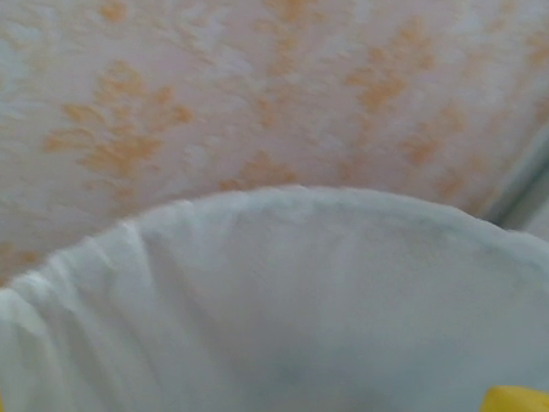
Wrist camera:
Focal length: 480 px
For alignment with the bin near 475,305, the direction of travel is right.
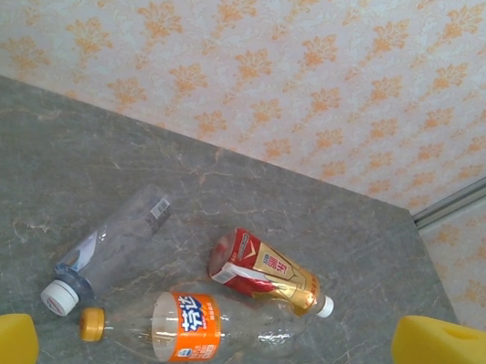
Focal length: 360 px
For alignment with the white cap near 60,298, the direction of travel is left.
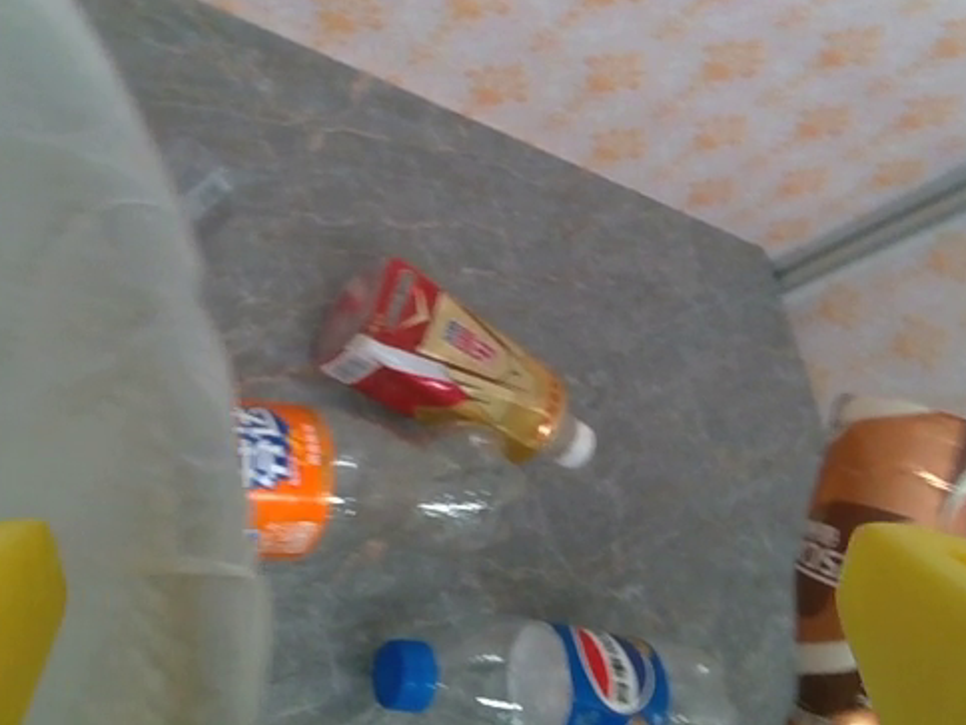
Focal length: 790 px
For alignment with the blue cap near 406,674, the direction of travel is left.
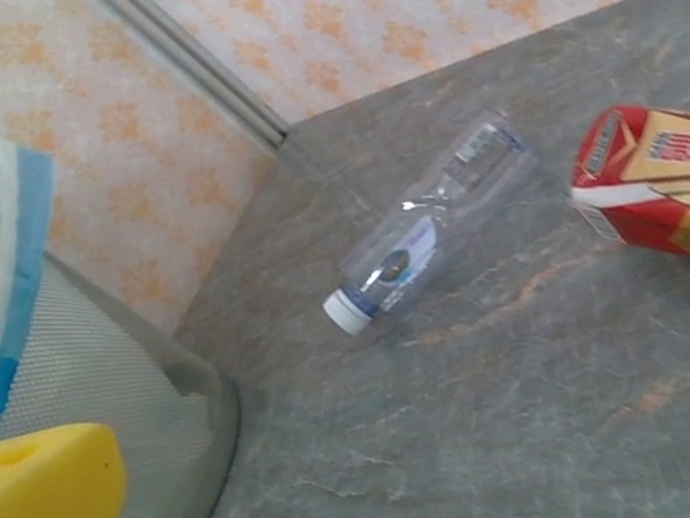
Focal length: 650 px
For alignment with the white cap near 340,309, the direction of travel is left.
